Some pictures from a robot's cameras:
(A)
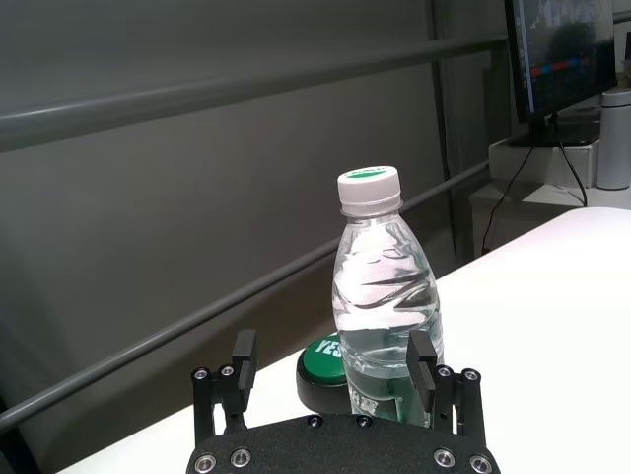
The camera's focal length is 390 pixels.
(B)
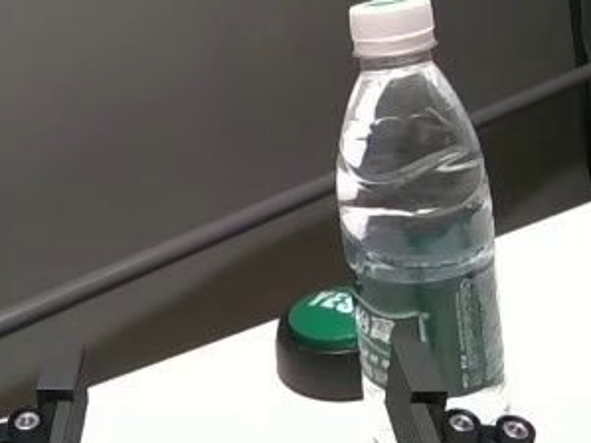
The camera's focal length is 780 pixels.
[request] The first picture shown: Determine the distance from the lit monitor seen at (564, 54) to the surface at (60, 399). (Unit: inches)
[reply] 48.3 inches
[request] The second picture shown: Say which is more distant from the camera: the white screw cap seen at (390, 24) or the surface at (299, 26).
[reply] The surface at (299, 26)
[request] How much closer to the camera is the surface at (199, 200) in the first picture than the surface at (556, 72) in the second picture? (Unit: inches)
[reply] 23.7 inches
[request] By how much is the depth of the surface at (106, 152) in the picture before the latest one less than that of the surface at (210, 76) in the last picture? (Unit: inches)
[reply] 11.9 inches
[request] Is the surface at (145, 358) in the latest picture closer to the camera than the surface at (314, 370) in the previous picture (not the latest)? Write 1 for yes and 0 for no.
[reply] 0
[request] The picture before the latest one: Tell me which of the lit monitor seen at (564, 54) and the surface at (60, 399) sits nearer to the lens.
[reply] The surface at (60, 399)
